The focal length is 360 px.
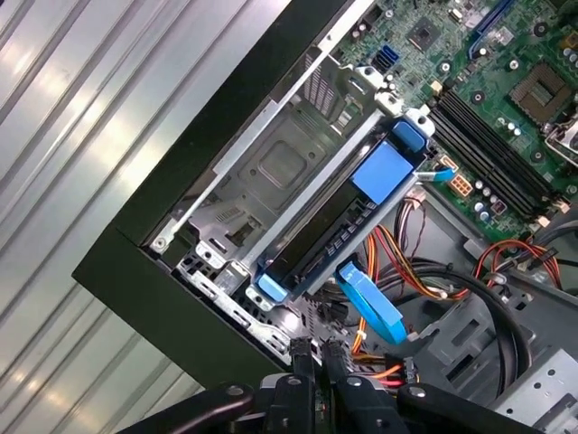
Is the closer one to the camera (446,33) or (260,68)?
(260,68)

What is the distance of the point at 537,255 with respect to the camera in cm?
30.2

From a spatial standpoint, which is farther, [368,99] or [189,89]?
[189,89]

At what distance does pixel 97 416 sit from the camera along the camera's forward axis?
38.7 cm

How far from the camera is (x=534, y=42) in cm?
31.5

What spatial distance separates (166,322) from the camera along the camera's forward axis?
18.5cm

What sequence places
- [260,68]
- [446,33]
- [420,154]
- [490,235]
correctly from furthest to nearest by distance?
[490,235] > [446,33] > [420,154] > [260,68]

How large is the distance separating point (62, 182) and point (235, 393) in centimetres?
34.5

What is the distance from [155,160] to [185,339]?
0.728 ft

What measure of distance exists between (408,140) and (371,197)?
0.034m

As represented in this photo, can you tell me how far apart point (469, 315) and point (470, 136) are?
0.159m

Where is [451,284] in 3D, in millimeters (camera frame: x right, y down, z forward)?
(151, 58, 331)

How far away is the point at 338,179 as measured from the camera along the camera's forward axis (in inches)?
7.76

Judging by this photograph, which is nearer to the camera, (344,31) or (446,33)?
(344,31)

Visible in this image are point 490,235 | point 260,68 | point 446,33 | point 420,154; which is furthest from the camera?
point 490,235

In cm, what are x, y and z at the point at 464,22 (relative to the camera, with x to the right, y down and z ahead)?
(15.6, -17.7, 31.5)

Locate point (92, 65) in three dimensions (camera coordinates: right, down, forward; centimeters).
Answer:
(-19.1, -15.2, 34.4)

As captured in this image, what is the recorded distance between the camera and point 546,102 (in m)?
0.320

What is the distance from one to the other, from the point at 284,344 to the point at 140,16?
330 millimetres

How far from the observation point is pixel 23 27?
34.0 cm

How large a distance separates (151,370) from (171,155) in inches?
11.65

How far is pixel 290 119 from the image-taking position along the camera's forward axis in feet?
1.127

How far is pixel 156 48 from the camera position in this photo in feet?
1.119
